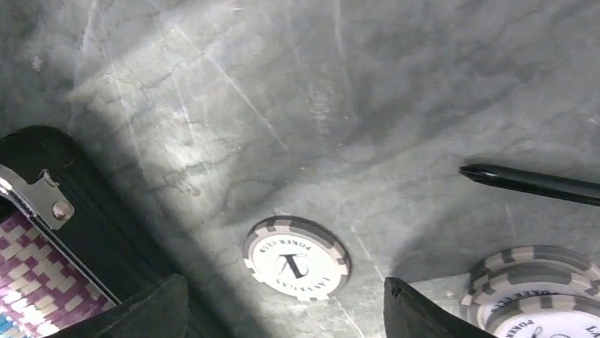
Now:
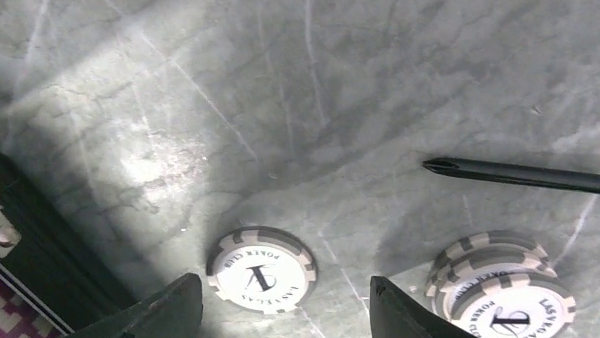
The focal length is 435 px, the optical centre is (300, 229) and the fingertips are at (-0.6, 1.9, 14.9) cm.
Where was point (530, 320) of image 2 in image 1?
out of view
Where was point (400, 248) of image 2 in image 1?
[436, 252]
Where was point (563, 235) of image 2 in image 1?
out of view
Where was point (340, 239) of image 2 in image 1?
[373, 237]
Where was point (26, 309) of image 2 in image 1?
[79, 274]
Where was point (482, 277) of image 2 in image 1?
[521, 293]
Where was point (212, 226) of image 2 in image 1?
[248, 212]
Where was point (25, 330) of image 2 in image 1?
[79, 292]
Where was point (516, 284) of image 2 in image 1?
[558, 306]
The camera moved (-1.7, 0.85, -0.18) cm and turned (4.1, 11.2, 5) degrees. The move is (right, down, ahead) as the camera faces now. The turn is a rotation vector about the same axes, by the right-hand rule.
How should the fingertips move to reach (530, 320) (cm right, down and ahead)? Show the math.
Match in image 1: out of view, so can't triangulate
Depth by eye ≈ 14.6 cm
Right of the camera = (x − centre x) × depth ÷ focal length = (530 − 300) × 14.6 ÷ 435 = 7.7 cm
Down from the camera = (y − centre y) × depth ÷ focal length = (320 − 229) × 14.6 ÷ 435 = 3.1 cm
Offset = (right, down, depth) − fingertips = (7.7, 3.1, 14.6) − (-0.6, 1.9, 14.9) = (8.3, 1.2, -0.3) cm
Between the fingers? no
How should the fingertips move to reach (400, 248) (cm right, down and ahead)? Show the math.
Match in image 1: (436, 252)
Lens distortion: small
Without the rotation = (436, 252) rotated by (-4.1, -11.2, -5) degrees = (350, 274)
Shift in x = 350 − 400 = -50 px
Pixels from centre = 350 − 300 = 50 px
Depth = (focal length × move right − pixels from centre × move ahead) ÷ shift = (435 × (-1.7) − 50 × (-0.18)) ÷ (-50) = (-739.5 − (-9)) ÷ (-50) = -730.5 ÷ (-50) = 14.6 cm
Right of the camera = (x − centre x) × depth ÷ focal length = (400 − 300) × 14.6 ÷ 435 = 3.4 cm
Down from the camera = (y − centre y) × depth ÷ focal length = (248 − 229) × 14.6 ÷ 435 = 0.6 cm
Offset = (right, down, depth) − fingertips = (3.4, 0.6, 14.6) − (-0.6, 1.9, 14.9) = (4.0, -1.3, -0.3) cm
Between the fingers? maybe
